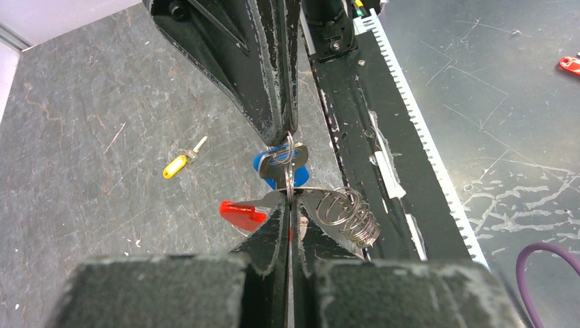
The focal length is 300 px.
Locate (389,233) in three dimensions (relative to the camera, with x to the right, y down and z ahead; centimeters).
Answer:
(12.0, 8.6, 37.2)

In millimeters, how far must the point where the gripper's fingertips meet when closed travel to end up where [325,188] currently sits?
270

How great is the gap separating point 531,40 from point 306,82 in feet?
1.082

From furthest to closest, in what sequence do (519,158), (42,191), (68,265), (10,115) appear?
1. (10,115)
2. (42,191)
3. (68,265)
4. (519,158)

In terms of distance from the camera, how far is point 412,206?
0.374 metres

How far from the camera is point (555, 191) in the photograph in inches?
13.43

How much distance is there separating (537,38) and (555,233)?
27.8cm

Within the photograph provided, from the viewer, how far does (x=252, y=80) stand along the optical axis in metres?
0.117

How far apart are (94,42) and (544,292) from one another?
0.934 metres

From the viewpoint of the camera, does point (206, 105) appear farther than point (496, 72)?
Yes

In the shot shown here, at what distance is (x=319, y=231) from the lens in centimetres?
9.9

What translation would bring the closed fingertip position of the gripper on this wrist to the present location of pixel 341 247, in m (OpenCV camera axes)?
(0.016, 0.005, -0.064)

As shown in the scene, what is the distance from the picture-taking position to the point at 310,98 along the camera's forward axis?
478mm

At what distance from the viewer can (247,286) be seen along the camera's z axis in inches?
1.50

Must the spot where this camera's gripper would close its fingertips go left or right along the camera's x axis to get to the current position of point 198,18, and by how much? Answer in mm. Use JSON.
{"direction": "left", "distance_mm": 40}

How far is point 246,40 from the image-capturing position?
11.1 centimetres

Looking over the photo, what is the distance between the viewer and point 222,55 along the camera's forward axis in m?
0.126

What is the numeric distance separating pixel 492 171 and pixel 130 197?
0.541 meters

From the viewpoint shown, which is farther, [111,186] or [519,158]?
[111,186]

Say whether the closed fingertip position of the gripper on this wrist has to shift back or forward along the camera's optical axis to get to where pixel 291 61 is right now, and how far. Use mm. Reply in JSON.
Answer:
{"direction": "back", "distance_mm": 35}

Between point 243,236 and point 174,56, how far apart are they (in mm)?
408

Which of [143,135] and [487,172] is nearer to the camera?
[487,172]

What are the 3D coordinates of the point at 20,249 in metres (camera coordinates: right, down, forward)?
(-0.478, 0.147, 0.510)

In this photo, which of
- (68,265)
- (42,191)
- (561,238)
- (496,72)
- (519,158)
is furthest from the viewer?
(42,191)

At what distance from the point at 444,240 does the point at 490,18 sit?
13.85 inches

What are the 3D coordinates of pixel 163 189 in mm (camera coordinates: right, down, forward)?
(-215, 40, 482)

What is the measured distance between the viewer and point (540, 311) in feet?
1.000
